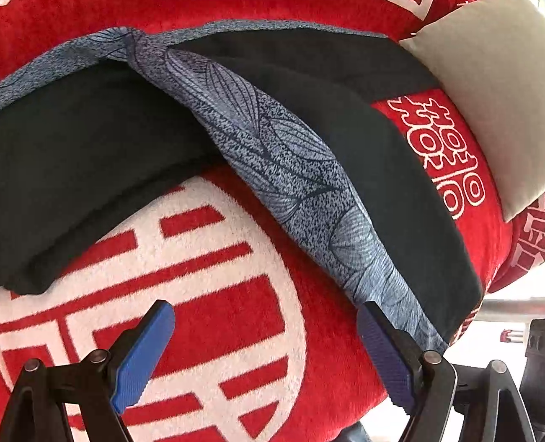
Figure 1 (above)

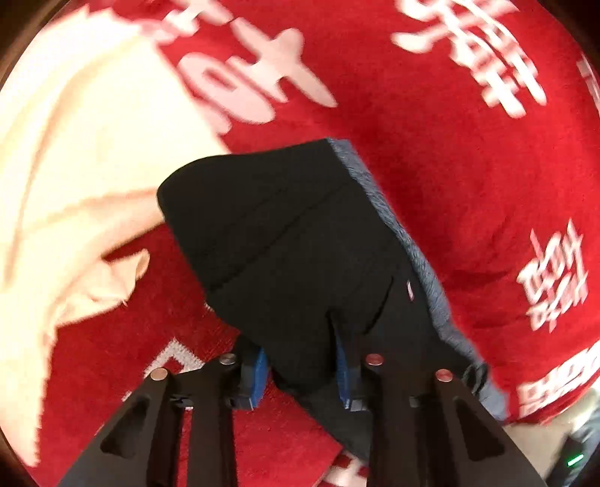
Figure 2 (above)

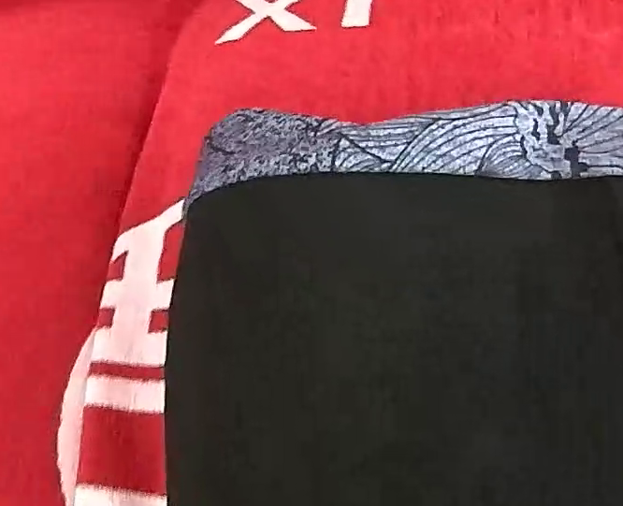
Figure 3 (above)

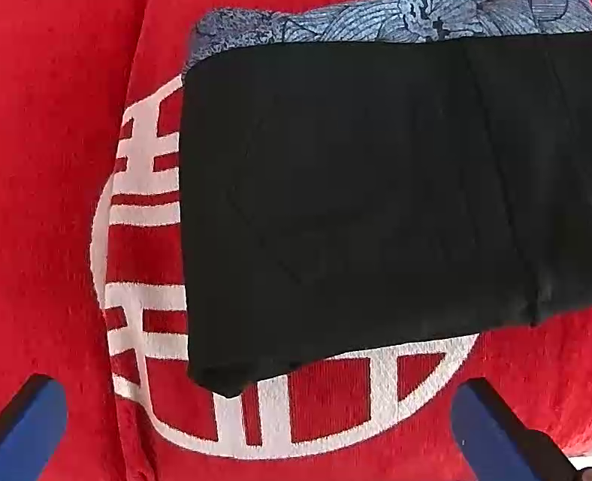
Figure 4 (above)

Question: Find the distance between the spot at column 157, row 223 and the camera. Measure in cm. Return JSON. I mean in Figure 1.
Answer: {"result_cm": 14.8}

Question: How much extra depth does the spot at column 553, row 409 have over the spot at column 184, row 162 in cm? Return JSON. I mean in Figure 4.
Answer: {"result_cm": 4.5}

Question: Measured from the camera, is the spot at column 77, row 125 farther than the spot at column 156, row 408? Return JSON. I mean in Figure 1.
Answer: {"result": true}

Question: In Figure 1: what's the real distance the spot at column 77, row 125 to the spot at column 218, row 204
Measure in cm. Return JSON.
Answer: {"result_cm": 12.3}

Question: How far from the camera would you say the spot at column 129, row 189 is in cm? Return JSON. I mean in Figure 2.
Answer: {"result_cm": 10.2}

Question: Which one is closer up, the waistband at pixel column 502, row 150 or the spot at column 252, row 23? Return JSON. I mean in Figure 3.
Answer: {"result": "waistband at pixel column 502, row 150"}

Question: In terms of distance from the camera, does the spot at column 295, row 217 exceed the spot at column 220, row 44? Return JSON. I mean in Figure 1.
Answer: {"result": false}

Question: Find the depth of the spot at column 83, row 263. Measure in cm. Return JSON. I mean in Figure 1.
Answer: {"result_cm": 12.8}

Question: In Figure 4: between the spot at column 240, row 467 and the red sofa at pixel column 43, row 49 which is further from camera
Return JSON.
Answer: {"result": "red sofa at pixel column 43, row 49"}

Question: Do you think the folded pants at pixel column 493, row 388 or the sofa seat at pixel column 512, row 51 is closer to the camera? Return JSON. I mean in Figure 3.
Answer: {"result": "folded pants"}

